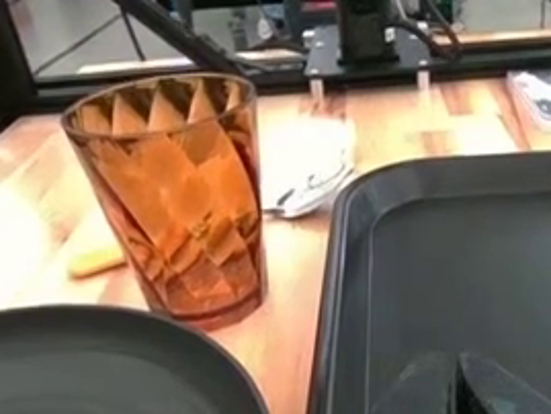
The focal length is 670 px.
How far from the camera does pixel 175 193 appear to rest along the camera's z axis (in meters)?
0.32

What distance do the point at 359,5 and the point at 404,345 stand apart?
1.453 ft

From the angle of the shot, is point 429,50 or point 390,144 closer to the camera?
point 390,144

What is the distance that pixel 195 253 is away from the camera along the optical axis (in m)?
0.33

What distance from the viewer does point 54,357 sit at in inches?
12.38

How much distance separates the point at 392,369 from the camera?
0.968 feet

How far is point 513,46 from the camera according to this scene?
0.71m

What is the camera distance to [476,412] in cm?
7.9

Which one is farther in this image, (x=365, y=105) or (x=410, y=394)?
(x=365, y=105)

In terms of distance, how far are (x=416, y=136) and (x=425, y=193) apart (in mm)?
117

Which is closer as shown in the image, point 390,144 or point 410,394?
point 410,394

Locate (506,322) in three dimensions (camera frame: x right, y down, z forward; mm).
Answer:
(114, 57, 311)

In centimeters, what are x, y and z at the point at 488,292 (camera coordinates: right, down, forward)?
(11.3, 4.5, 33.6)

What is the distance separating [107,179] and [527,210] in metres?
0.25

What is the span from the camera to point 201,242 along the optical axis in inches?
12.99

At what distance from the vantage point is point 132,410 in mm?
282

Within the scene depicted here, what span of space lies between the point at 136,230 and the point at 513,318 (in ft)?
0.61
